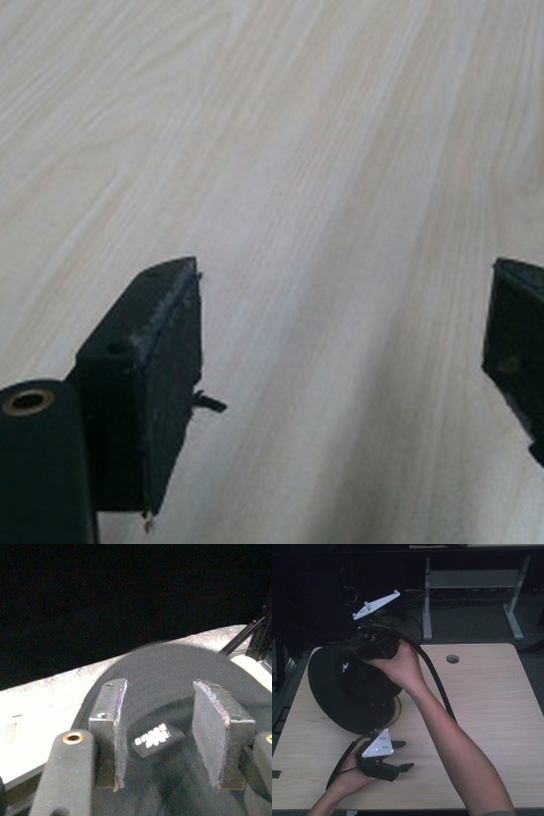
Is it the case that point (x=208, y=434) is closer to the camera than point (x=378, y=165)? (Y/N)
Y

Which is farther from the spot the photo was taken from, point (x=537, y=225) or point (x=235, y=79)? Answer in a sentence.
Point (x=235, y=79) is the more distant one.

From this vantage point, how far off is point (x=484, y=401)? Tell me briefly.
Close to 15.7 centimeters.

Camera distance of point (x=210, y=261)? Answer in a sentence.
That's 19.8 centimeters.

Not the pixel distance, the real one: how far is point (x=484, y=401) from point (x=378, y=165)? Answer in a sentence.
It comes to 10.4 centimeters.

distance camera point (x=487, y=71)
Tell me briefly.
24.9 centimeters or so.

